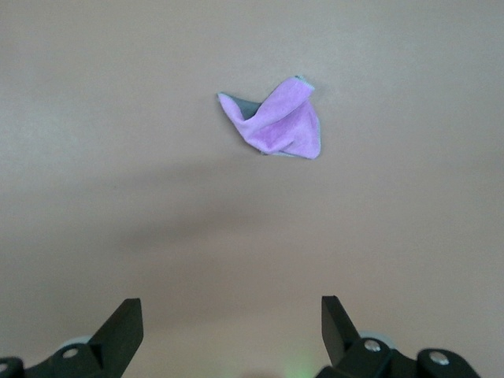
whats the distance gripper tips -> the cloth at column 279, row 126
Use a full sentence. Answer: The straight-line distance between the gripper tips and the cloth is 40.4 centimetres.
